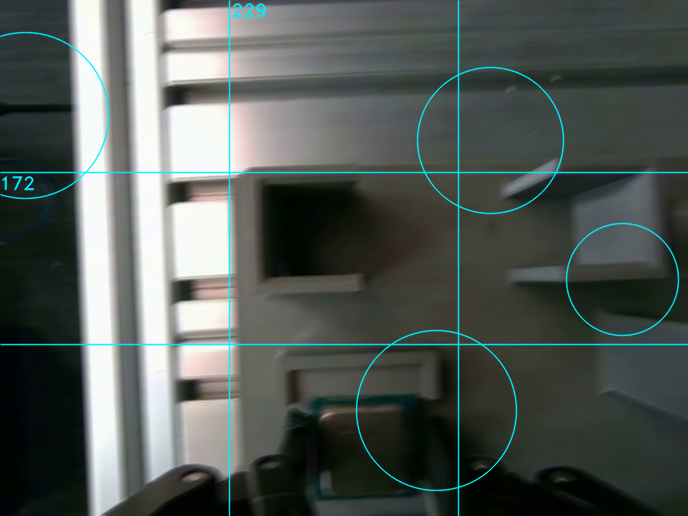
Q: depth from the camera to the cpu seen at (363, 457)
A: 5.9 inches.
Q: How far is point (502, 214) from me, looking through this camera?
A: 6.6 inches.
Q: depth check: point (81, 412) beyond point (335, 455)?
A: Yes.
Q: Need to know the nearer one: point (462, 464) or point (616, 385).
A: Point (462, 464).
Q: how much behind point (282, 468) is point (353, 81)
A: 2.6 inches.
